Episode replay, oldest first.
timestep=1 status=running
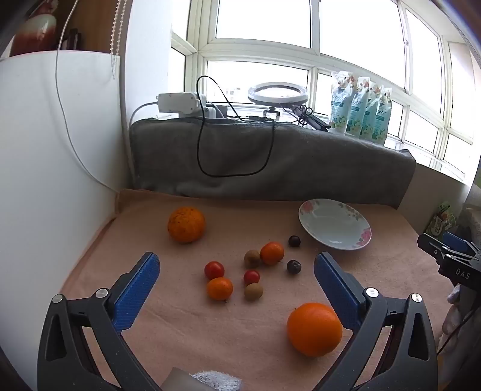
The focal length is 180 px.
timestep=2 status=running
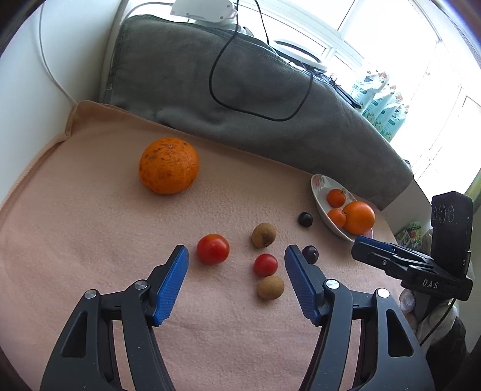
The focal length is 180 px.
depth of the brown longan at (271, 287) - 6.3 in
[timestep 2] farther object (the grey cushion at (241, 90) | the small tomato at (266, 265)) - the grey cushion
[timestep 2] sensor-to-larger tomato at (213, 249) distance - 6.3 in
